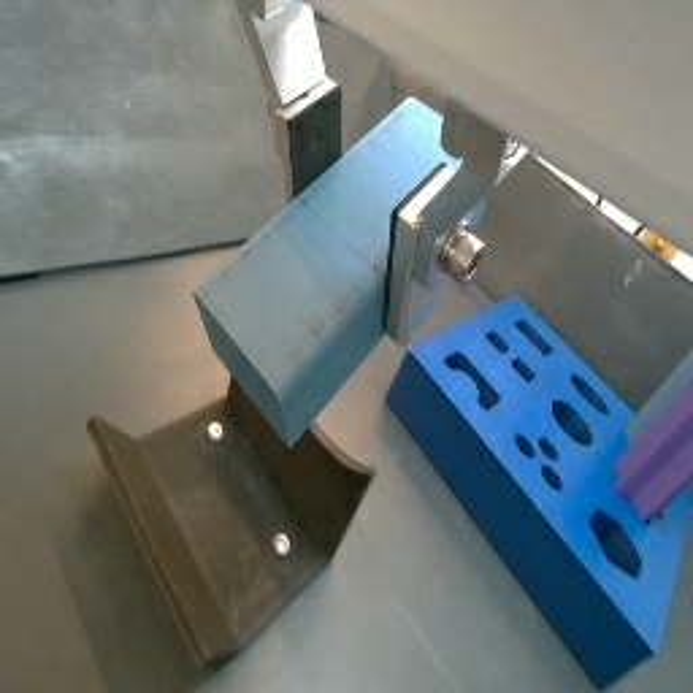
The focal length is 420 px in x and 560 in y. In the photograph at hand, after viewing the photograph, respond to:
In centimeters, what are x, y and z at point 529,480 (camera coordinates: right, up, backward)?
(14.6, -7.7, -32.1)

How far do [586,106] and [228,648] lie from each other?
0.733ft

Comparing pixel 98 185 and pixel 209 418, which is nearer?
pixel 209 418

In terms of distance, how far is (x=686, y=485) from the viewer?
0.326 meters

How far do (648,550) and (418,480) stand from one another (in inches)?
7.08

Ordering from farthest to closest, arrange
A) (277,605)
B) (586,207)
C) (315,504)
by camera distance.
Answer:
(586,207), (315,504), (277,605)

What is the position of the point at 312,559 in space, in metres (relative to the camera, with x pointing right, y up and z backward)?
(-0.016, -0.101, -0.267)

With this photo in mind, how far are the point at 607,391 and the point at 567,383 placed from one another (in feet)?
0.213

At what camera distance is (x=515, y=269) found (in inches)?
22.90

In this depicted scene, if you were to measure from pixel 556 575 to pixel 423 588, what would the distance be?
3.93 inches

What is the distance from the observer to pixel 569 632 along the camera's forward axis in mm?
304

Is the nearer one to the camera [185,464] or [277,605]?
[277,605]

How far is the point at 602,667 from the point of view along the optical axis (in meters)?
0.291

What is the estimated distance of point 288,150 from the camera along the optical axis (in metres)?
0.146

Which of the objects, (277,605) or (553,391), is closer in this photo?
(277,605)

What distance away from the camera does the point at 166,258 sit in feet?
1.300

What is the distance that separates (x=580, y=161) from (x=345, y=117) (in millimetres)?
564

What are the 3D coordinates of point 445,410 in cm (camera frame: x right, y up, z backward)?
(8.8, -4.0, -35.0)

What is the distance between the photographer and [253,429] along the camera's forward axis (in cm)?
30.2

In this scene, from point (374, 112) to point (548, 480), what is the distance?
1.526ft

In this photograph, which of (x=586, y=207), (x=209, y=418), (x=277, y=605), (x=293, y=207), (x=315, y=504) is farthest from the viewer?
(x=586, y=207)

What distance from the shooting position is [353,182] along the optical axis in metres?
0.147

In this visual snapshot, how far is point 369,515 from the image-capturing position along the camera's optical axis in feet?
1.023
